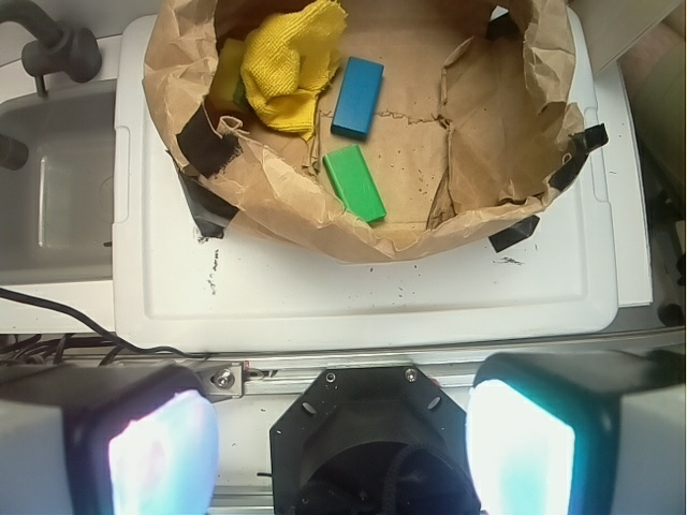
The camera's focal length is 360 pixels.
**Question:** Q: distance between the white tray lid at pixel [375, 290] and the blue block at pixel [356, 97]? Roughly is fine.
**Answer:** roughly 15 cm

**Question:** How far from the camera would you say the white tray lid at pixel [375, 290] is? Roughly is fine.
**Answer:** roughly 28 cm

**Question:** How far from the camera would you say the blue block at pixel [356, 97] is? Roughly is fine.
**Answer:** roughly 27 cm

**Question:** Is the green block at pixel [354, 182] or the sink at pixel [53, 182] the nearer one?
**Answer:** the green block

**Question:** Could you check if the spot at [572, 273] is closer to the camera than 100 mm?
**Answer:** no

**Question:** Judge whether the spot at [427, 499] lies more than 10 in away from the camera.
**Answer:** no

